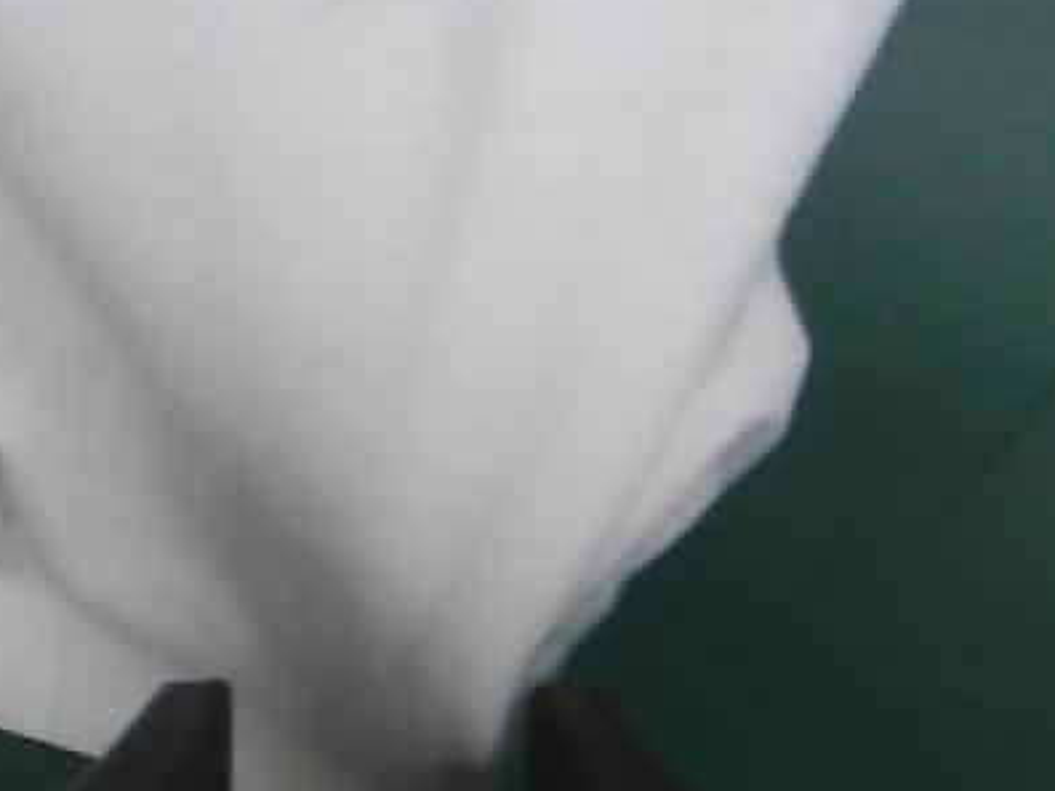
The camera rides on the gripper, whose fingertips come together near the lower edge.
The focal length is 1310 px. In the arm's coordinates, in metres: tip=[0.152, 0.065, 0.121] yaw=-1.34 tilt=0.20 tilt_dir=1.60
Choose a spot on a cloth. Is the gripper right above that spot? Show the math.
Cloth: pixel (11, 275)
Spot straight below the gripper: (442, 583)
Offset right in the image ≈ -0.053 m
Offset up in the image ≈ 0.036 m
Image right, in the arm's axes = (cos(yaw), sin(yaw)) = (cos(-1.34), sin(-1.34)) = (0.229, -0.973)
Image up, in the arm's axes = (-sin(yaw), cos(yaw)) = (0.973, 0.229)
Move = offset right · image right + offset up · image up = -0.053 · (0.229, -0.973) + 0.036 · (0.973, 0.229) = (0.023, 0.060) m
New position = tip + move = (0.152, 0.065) + (0.023, 0.060) = (0.175, 0.125) m
Distance to move = √(0.023² + 0.060²) = 0.064 m
Lined up (within 0.02 m)? 0.064 ≥ 0.02, so no
